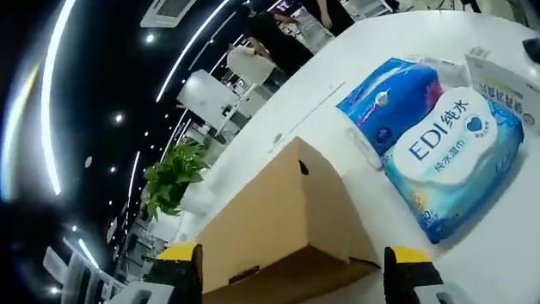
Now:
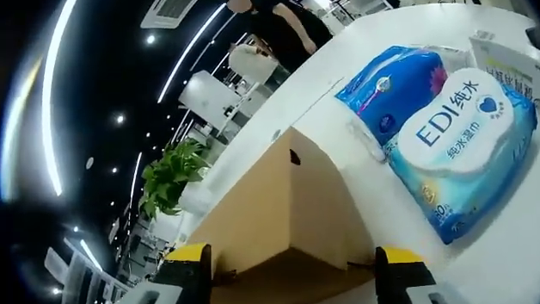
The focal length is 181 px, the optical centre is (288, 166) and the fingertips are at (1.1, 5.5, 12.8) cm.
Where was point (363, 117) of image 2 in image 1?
[362, 129]
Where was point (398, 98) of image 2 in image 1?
[395, 112]
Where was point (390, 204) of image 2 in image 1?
[386, 208]
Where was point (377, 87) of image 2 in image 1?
[376, 101]
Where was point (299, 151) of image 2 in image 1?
[307, 161]
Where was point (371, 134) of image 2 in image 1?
[369, 144]
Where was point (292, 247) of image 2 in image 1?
[310, 245]
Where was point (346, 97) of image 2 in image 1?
[347, 108]
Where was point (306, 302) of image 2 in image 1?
[309, 297]
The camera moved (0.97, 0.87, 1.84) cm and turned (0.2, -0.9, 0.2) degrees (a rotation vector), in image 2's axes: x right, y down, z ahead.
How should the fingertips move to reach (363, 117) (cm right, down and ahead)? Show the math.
In image 1: (362, 129)
Lens distortion: too large to triangulate
Depth ≈ 16.9 cm
Right of the camera ≈ 7.6 cm
Down from the camera ≈ -5.0 cm
From the fingertips = (right, down, depth) - fingertips = (7.6, -5.0, 16.9) - (1.1, 5.5, 12.8) = (6.5, -10.5, 4.1) cm
Between the fingers? no
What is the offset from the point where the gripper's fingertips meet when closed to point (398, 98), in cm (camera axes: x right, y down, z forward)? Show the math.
In image 1: (395, 112)
Lens distortion: too large to triangulate
Depth ≈ 15.3 cm
Right of the camera ≈ 11.4 cm
Down from the camera ≈ -7.0 cm
From the fingertips = (right, down, depth) - fingertips = (11.4, -7.0, 15.3) - (1.1, 5.5, 12.8) = (10.3, -12.5, 2.5) cm
Between the fingers? no
